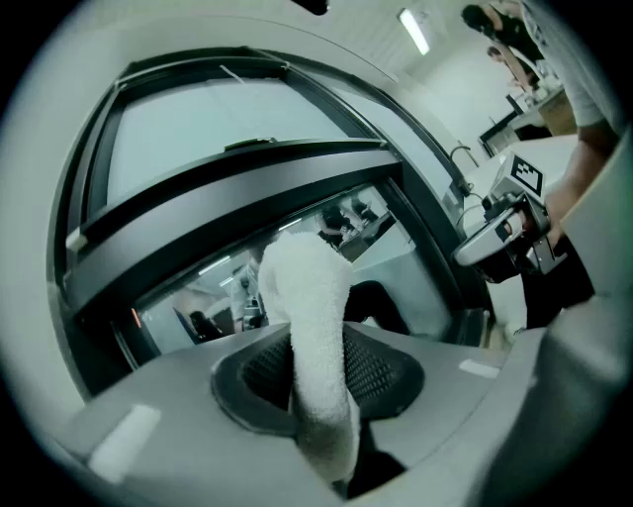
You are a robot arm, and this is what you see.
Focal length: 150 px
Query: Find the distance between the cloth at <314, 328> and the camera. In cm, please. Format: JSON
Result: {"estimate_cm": 7.2}
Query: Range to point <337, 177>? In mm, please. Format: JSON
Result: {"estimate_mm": 312}
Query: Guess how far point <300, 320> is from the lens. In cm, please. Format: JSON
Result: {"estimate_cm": 7.5}
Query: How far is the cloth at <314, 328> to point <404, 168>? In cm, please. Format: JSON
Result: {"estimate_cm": 65.6}
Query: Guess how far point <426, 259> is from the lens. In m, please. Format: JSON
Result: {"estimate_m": 0.602}
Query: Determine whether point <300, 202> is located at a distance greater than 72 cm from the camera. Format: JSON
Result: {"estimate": false}
